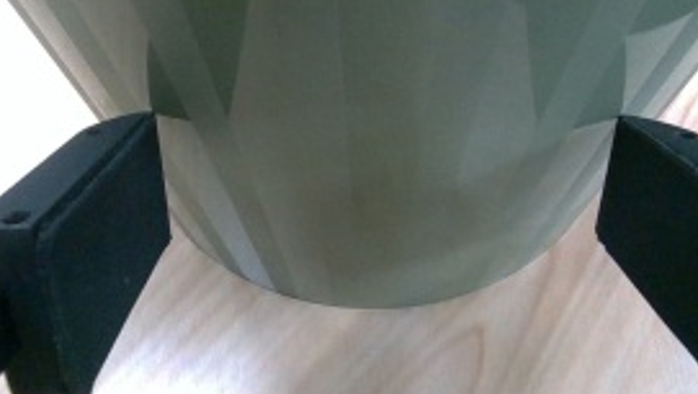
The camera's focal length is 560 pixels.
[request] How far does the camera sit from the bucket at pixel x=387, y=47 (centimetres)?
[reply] 8.0 centimetres
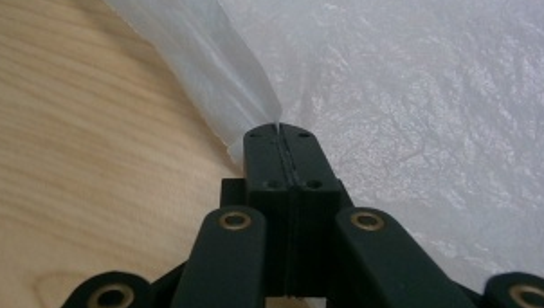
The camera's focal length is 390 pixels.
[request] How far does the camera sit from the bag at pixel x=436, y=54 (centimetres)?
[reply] 14.6 centimetres
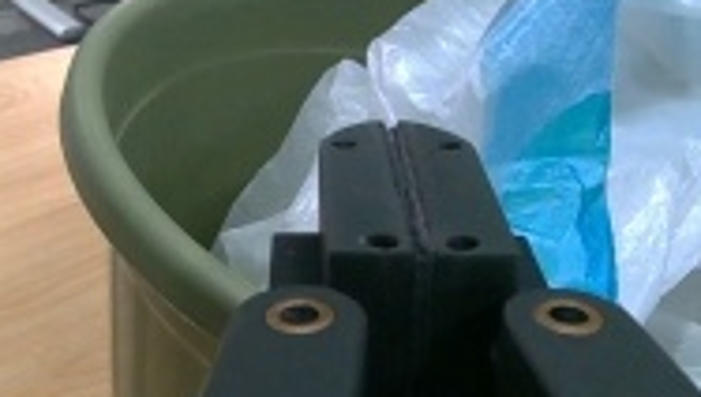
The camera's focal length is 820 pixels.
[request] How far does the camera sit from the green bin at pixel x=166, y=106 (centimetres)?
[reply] 25.9 centimetres
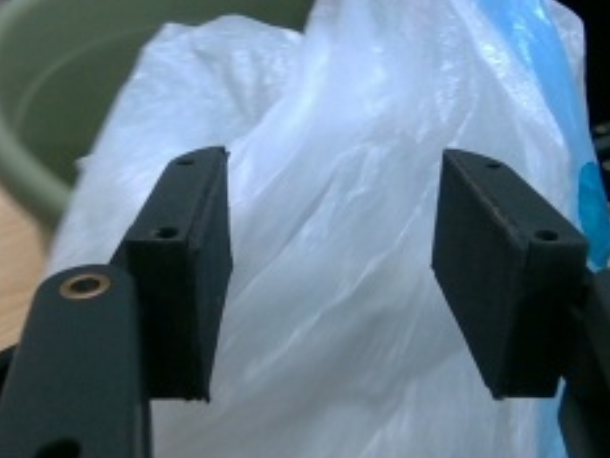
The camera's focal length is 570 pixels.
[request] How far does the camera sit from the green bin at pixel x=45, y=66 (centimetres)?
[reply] 22.7 centimetres
